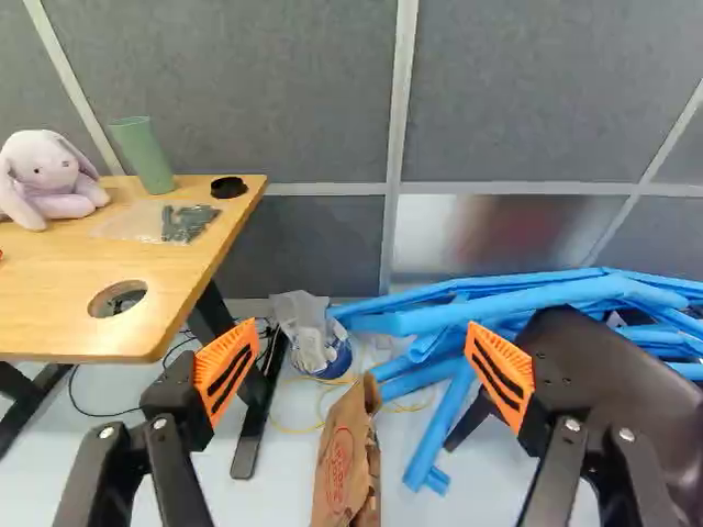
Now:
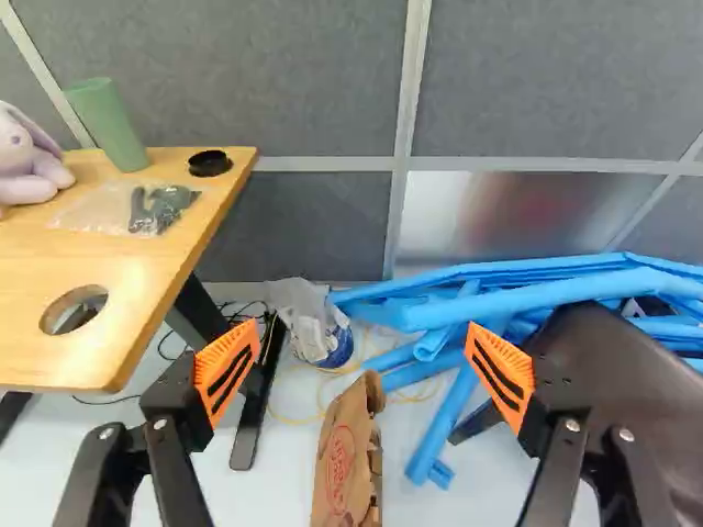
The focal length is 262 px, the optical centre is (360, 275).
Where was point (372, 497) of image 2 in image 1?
[370, 488]
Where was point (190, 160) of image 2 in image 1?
[212, 185]
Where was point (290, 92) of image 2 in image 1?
[298, 130]
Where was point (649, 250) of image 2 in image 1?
[622, 265]
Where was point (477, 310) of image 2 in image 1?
[463, 314]
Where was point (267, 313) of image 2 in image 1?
[269, 328]
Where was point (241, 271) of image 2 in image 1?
[246, 287]
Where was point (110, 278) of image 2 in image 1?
[147, 275]
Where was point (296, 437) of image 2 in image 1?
[296, 446]
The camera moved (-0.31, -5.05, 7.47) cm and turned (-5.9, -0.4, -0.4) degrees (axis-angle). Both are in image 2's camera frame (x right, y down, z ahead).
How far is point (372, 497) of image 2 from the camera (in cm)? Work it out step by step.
In image 1: (370, 488)
Lens distortion: small
Corrected for the turn = (370, 488) rotated by (5.9, 0.4, 0.4) degrees = (370, 447)
Disparity in y = 447 − 497 = -50 px
Pixels from centre = 447 − 275 = 172 px
Depth = (focal length × move down − pixels from centre × move ahead) ÷ disparity = (262 × (-5.05) − 172 × 7.47) ÷ (-50) = (-1323.1 − 1284.84) ÷ (-50) = -2607.94 ÷ (-50) = 52.2 cm
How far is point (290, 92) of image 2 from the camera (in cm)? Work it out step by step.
In image 1: (298, 130)
Lens distortion: small
Corrected for the turn = (298, 130) rotated by (5.9, 0.4, 0.4) degrees = (297, 92)
Disparity in x = 297 − 290 = 7 px, too small to triangulate
Estimated depth ≈ 60.6 cm
